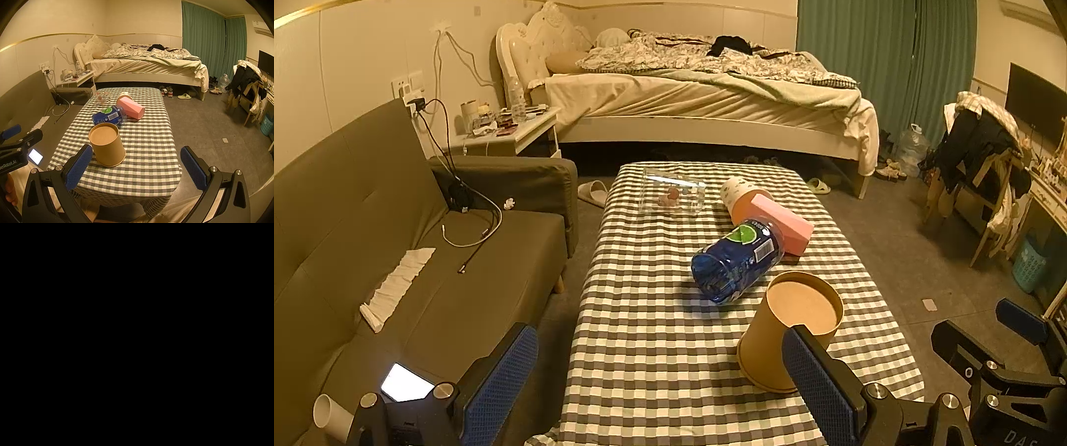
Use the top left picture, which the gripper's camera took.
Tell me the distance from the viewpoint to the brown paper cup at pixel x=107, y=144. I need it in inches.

8.2

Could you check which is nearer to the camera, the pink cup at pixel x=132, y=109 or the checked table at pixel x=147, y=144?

checked table

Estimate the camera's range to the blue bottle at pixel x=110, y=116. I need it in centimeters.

32.9

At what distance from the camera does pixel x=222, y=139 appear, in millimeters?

883

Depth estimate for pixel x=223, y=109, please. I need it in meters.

1.355

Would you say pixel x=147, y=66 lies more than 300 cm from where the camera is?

Nope

